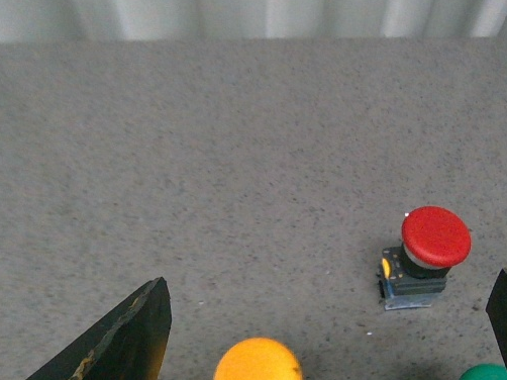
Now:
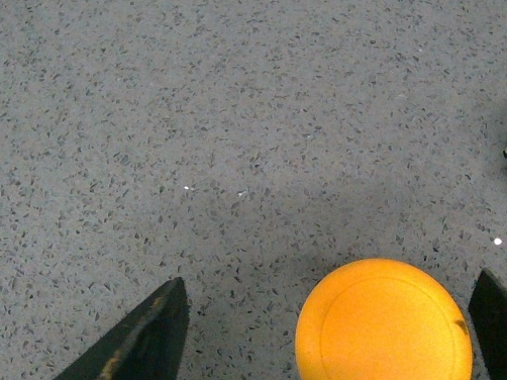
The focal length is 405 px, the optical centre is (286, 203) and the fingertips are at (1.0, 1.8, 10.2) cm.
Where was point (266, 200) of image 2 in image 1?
[217, 307]
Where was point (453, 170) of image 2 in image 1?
[343, 285]
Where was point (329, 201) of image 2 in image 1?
[259, 307]
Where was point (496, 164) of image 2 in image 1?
[371, 281]
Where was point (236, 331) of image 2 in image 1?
out of view
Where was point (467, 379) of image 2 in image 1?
out of view
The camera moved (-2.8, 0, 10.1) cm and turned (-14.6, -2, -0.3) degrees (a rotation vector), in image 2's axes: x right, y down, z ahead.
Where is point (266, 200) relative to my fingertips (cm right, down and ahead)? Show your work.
Same point in image 1: (217, 307)
Lens distortion: small
Corrected for the turn = (217, 307) rotated by (14.6, 2, 0.3) degrees = (233, 201)
Shift in x = 233 - 266 = -33 px
Pixels from centre = 233 - 286 = -53 px
Depth = (focal length * move right - pixels from centre * move ahead) / shift = (405 * (-2.8) - (-53) * 10.1) / (-33) = (-1134 - (-535.3)) / (-33) = -598.7 / (-33) = 18.1 cm
Right of the camera = (x - centre x) * depth / focal length = (266 - 286) * 18.1 / 405 = -0.9 cm
Down from the camera = (y - centre y) * depth / focal length = (200 - 203) * 18.1 / 405 = -0.1 cm
Offset = (right, down, depth) - fingertips = (-0.9, -0.1, 18.1) - (1.0, 1.8, 10.2) = (-1.9, -1.9, 7.9) cm
Would the fingertips close on that exact spot? no
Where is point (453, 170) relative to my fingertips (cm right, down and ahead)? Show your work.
Same point in image 1: (343, 285)
Lens distortion: small
Corrected for the turn = (343, 285) rotated by (14.6, 2, 0.3) degrees = (356, 181)
Shift in x = 356 - 453 = -97 px
Pixels from centre = 356 - 286 = 70 px
Depth = (focal length * move right - pixels from centre * move ahead) / shift = (405 * (-2.8) - 70 * 10.1) / (-97) = (-1134 - 707) / (-97) = -1841 / (-97) = 19.0 cm
Right of the camera = (x - centre x) * depth / focal length = (453 - 286) * 19.0 / 405 = 7.8 cm
Down from the camera = (y - centre y) * depth / focal length = (170 - 203) * 19.0 / 405 = -1.5 cm
Offset = (right, down, depth) - fingertips = (7.8, -1.5, 19.0) - (1.0, 1.8, 10.2) = (6.8, -3.3, 8.8) cm
Would the fingertips close on that exact spot? no
